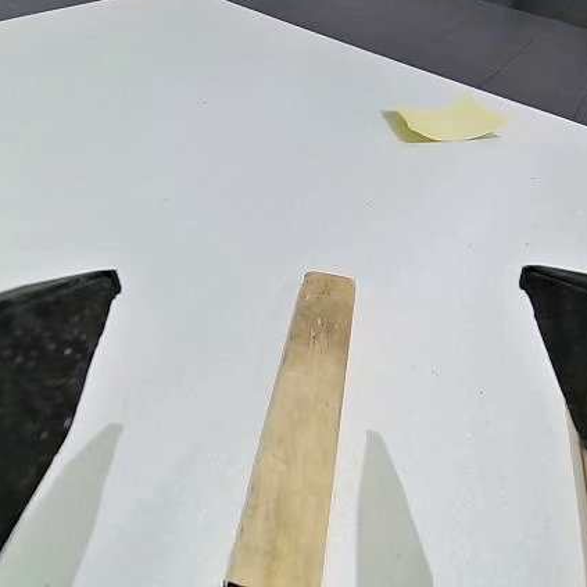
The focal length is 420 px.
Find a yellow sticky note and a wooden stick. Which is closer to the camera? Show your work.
Yellow sticky note: at (465, 121), depth: about 35.0 cm
Wooden stick: at (283, 530), depth: about 12.2 cm
Comparison: 12.2 < 35.0
Closer to the camera: wooden stick
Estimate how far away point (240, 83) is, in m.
0.358
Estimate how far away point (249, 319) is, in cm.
18.1
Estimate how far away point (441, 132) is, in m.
0.332
